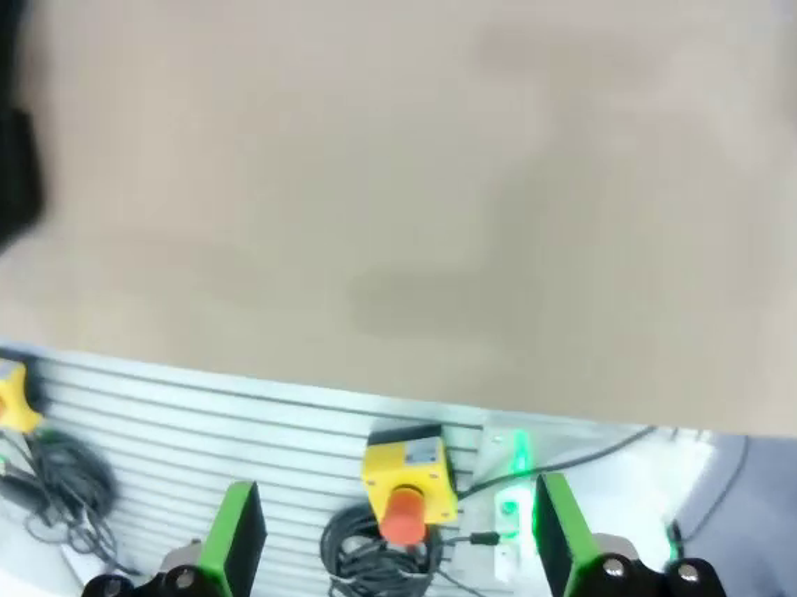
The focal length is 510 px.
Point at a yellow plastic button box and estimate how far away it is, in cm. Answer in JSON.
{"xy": [409, 467], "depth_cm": 42.9}
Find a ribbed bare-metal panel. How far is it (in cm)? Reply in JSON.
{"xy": [194, 410], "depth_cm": 49.6}
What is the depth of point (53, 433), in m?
0.554
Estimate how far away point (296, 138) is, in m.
0.219
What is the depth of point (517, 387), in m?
0.277
